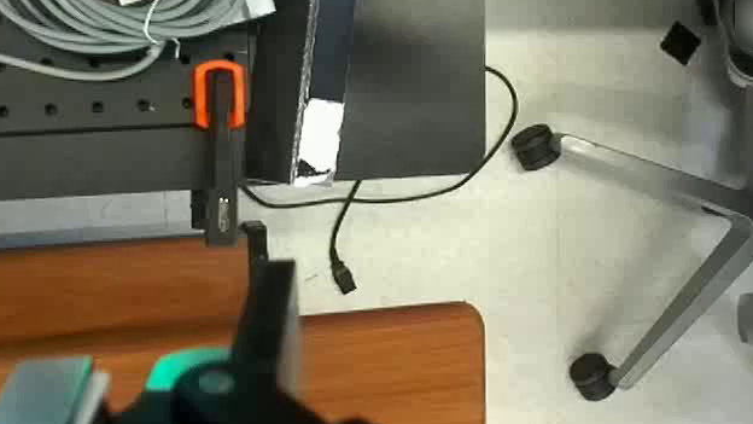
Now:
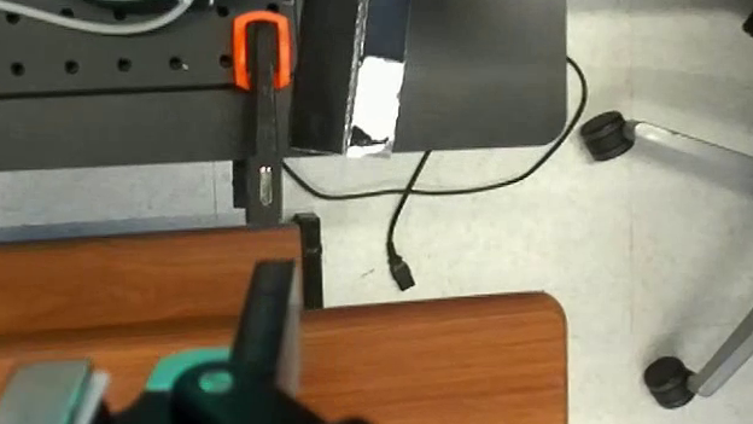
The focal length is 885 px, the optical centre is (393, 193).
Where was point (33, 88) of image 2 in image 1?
[16, 128]
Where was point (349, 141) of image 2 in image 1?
[295, 173]
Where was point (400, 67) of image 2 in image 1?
[340, 107]
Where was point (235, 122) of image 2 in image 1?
[196, 157]
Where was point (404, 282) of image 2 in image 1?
[346, 285]
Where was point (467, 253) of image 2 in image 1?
[405, 258]
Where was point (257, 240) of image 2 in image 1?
[209, 250]
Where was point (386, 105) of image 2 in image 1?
[328, 141]
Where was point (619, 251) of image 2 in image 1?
[548, 255]
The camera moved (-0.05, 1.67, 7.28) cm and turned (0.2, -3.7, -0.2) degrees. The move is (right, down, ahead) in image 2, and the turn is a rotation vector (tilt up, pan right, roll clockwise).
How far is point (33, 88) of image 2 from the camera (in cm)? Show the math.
In image 1: (16, 128)
Lens distortion: small
Without the rotation = (16, 128) rotated by (-0.2, 3.7, 0.2) degrees = (82, 131)
Disparity in x = 82 - 33 = 49 px
Pixels from centre = 82 - 393 = -311 px
Depth = (focal length * move right - pixels from centre * move ahead) / disparity = (885 * (-0.05) - (-311) * 7.28) / 49 = (-44.25 - (-2264.08)) / 49 = 2219.83 / 49 = 45.3 cm
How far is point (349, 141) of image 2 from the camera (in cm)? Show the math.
In image 1: (295, 173)
Lens distortion: small
Without the rotation = (295, 173) rotated by (-0.2, 3.7, 0.2) degrees = (353, 176)
Disparity in y = 176 - 141 = 35 px
Pixels from centre = 176 - 193 = -17 px
Depth = (focal length * move down - pixels from centre * move ahead) / disparity = (885 * 1.67 - (-17) * 7.28) / 35 = (1477.95 - (-123.76)) / 35 = 1601.71 / 35 = 45.8 cm
